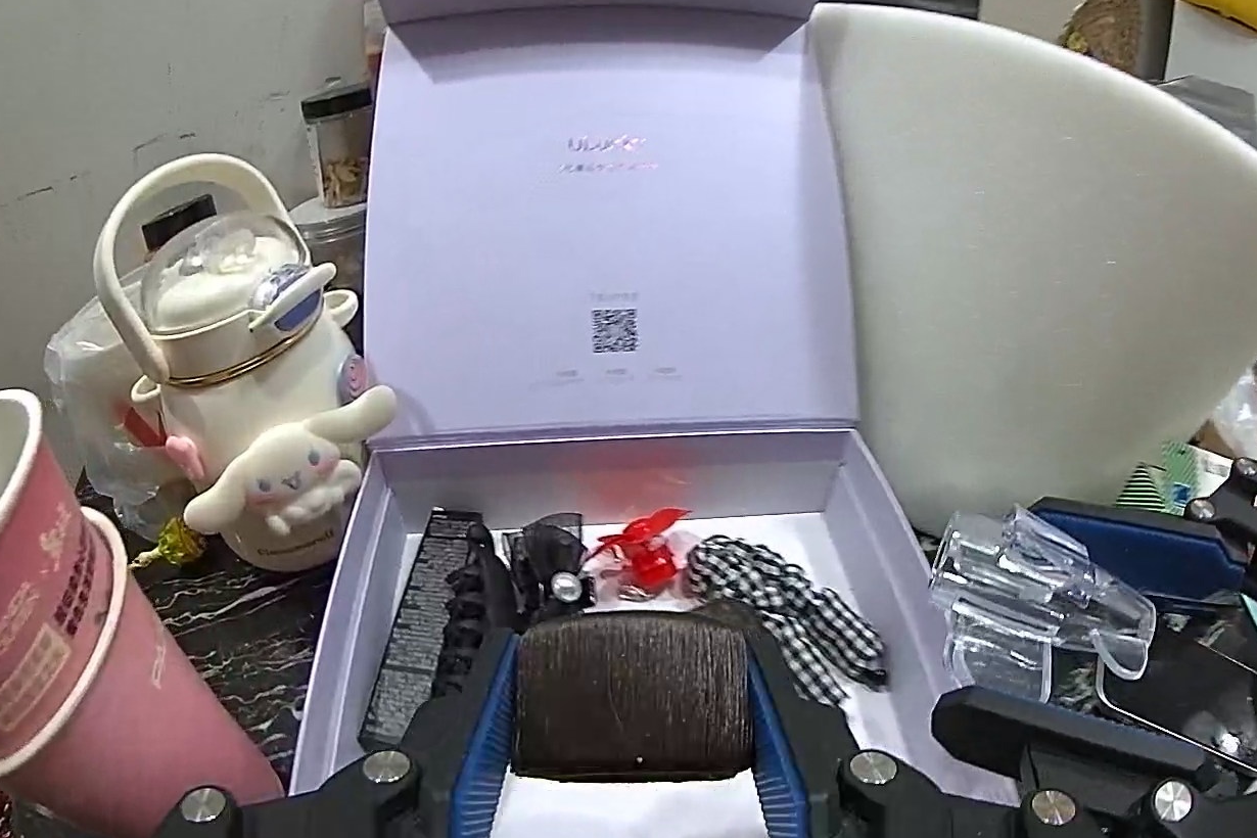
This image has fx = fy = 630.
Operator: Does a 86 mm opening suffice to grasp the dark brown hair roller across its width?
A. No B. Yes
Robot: B
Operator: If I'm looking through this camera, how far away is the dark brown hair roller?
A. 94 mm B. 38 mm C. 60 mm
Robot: A
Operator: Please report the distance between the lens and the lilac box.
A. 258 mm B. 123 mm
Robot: A
